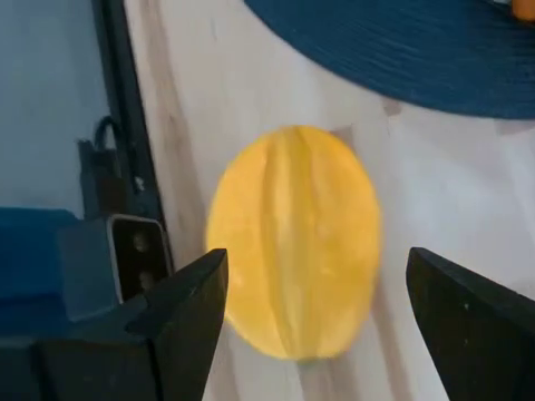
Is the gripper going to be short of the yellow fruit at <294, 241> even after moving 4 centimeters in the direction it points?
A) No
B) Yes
A) No
